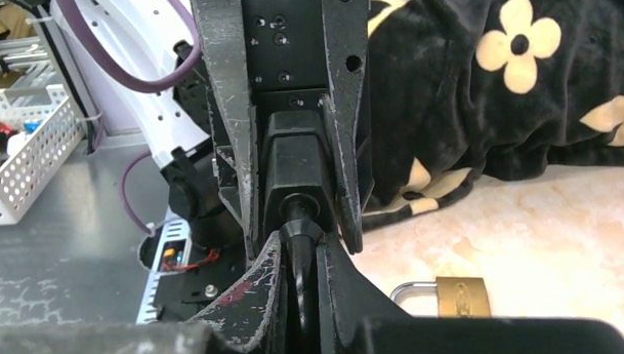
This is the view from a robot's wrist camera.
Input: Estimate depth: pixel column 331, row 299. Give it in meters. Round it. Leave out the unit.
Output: 0.09
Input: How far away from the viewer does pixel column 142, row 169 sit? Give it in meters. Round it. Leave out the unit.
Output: 0.72
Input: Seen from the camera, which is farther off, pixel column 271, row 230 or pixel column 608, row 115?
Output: pixel column 608, row 115
